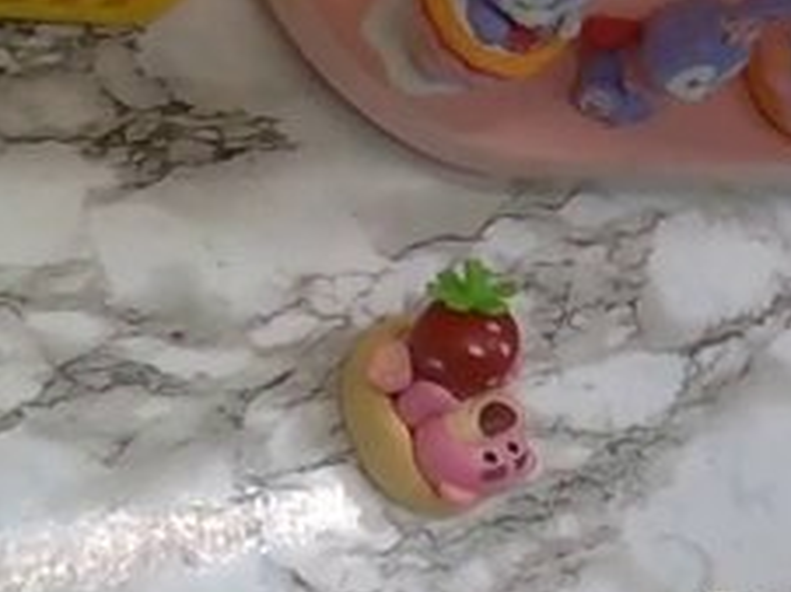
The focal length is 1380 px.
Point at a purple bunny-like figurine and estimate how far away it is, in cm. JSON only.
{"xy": [687, 47], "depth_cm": 41.4}
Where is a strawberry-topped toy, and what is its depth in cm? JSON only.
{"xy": [432, 408], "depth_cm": 39.3}
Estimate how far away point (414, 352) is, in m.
0.39
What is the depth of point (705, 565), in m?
0.48
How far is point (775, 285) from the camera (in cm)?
52.5
